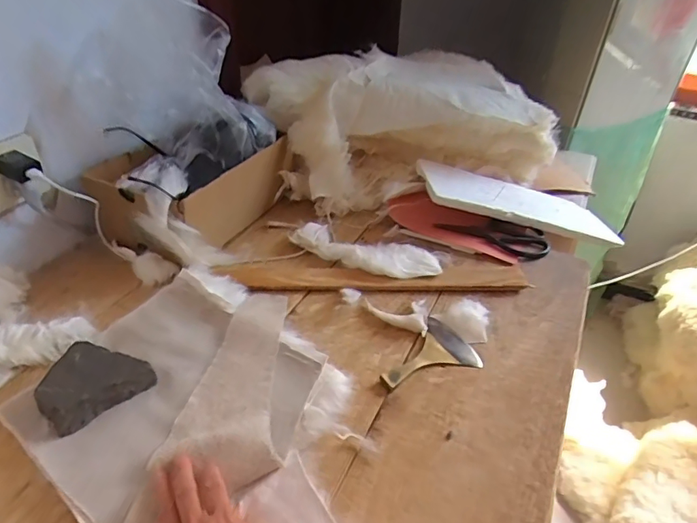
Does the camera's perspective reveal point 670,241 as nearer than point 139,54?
No

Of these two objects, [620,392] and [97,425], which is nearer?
[97,425]

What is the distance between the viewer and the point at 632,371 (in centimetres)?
179.7

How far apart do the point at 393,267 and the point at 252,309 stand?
219 mm

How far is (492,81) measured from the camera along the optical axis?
3.434 feet

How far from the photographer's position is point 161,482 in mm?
441

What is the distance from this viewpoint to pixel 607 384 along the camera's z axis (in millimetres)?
1772

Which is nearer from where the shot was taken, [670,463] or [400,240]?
[400,240]

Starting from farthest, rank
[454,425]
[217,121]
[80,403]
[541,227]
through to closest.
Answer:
[541,227] > [217,121] > [454,425] > [80,403]

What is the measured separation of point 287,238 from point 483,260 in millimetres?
326

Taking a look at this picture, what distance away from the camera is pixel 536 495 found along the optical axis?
18.35 inches

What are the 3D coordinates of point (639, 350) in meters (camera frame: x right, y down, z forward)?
(1.234, 0.377, 1.994)

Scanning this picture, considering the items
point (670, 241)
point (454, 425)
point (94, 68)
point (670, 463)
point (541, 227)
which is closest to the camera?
point (454, 425)

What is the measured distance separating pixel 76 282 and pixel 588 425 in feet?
5.351

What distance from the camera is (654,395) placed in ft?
5.506

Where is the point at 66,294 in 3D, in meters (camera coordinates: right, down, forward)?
(-0.425, 0.050, 0.710)

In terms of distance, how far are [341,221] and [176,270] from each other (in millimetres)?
297

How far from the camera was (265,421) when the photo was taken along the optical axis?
50.0cm

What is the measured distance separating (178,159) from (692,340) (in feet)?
5.637

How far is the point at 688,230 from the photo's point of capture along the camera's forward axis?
6.463ft

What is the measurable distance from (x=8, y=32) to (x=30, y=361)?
16.71 inches

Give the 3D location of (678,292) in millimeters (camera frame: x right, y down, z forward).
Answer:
(1176, 110, 1679)

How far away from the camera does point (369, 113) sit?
35.57 inches
